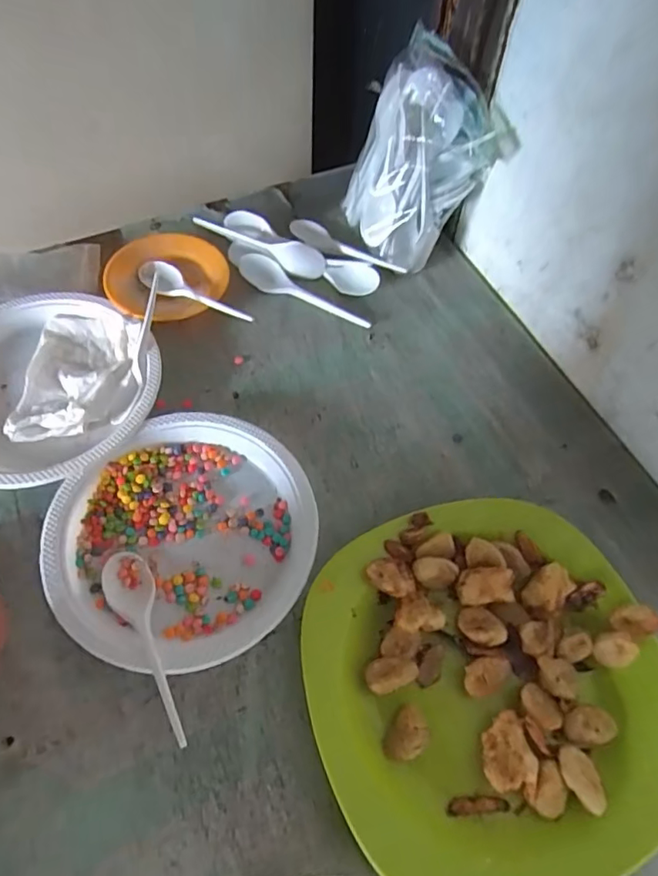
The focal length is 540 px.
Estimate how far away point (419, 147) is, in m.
0.499
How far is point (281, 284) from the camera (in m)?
0.564
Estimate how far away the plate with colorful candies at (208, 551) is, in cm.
43.2
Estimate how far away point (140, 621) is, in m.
0.377
